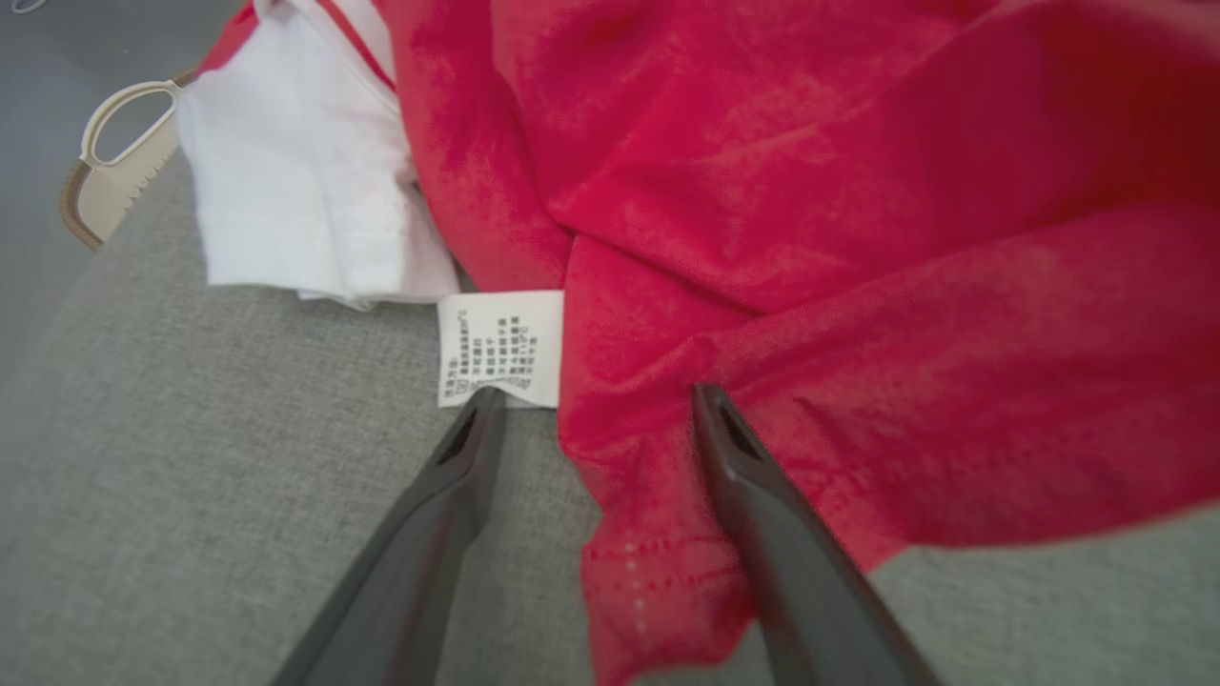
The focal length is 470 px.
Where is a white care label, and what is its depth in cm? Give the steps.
Location: (500, 347)
Opposite edges: (499, 292), (499, 390)
Size in the image = 390 - 292 = 98 px
Physical size: about 2.2 cm
Distance = focal length * physical size / size in the image = 470 * 2.2 / 98 = 10.6 cm
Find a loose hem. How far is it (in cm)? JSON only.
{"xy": [658, 582], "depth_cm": 8.2}
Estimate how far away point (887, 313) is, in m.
0.096
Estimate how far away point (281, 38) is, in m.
0.105
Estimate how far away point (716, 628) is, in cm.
8.0
